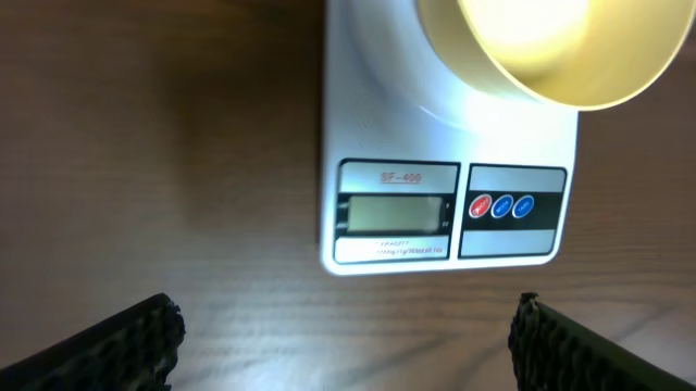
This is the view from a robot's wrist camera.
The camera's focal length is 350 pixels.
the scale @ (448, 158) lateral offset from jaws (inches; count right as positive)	2.1
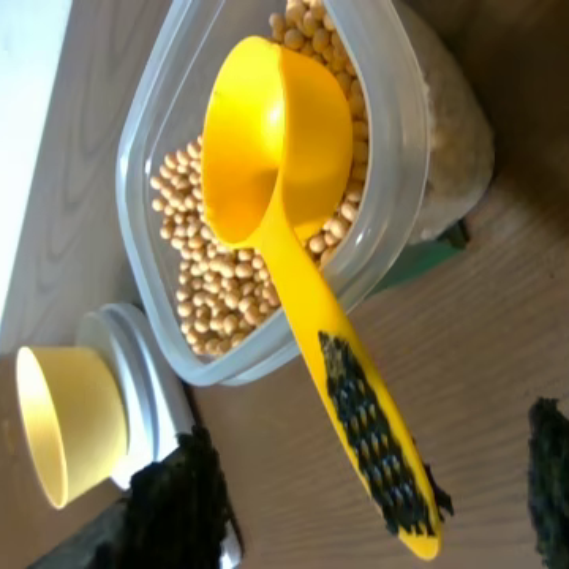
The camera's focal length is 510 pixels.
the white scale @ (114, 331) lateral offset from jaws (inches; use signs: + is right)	-7.0
